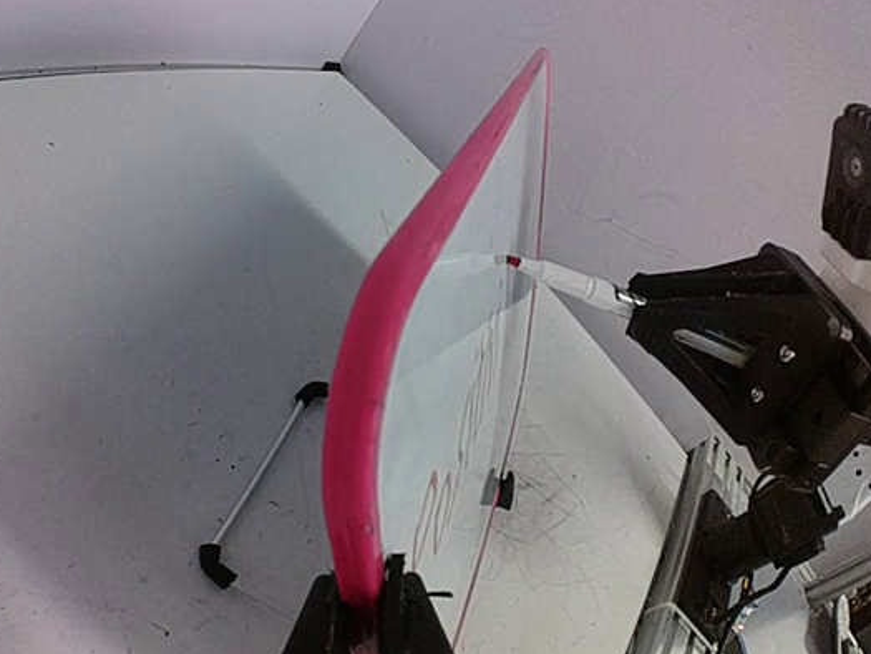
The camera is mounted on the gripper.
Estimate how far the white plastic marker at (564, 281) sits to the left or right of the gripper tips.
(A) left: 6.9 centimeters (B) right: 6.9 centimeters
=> B
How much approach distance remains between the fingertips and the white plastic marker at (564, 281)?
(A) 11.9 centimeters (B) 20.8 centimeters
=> A
